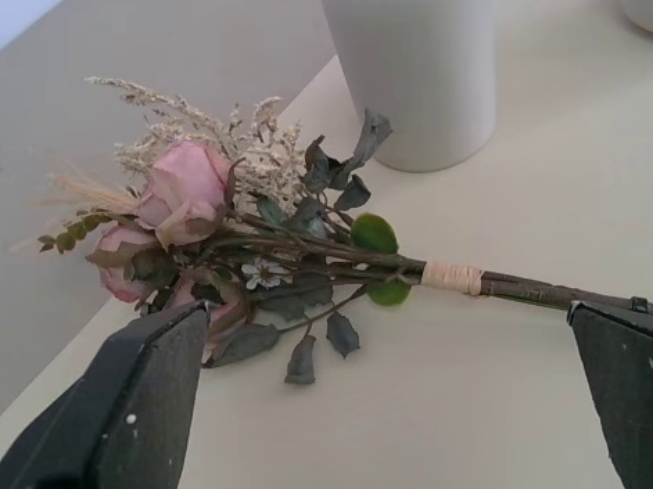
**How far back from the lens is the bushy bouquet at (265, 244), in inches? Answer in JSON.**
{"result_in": 9.6}

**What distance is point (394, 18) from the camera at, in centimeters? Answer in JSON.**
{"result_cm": 23.5}

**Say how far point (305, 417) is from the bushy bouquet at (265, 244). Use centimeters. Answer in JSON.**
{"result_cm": 8.0}

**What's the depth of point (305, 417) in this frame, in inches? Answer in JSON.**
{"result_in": 9.5}

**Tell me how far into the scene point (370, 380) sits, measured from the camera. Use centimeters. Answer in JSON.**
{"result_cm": 24.3}

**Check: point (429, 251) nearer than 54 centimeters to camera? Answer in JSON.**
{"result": true}

